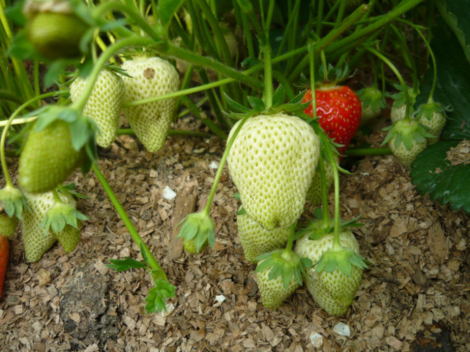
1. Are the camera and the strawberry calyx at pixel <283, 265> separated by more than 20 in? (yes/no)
No
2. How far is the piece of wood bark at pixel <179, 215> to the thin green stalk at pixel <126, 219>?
It's about 4.5 cm.
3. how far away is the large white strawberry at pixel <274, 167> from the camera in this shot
I'd estimate 24.7 cm.
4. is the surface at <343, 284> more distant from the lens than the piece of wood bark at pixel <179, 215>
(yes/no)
No
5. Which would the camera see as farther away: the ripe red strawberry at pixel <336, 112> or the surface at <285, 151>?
The ripe red strawberry at pixel <336, 112> sits farther back.
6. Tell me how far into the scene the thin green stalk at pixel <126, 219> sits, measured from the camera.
Roughly 30.1 cm from the viewpoint.
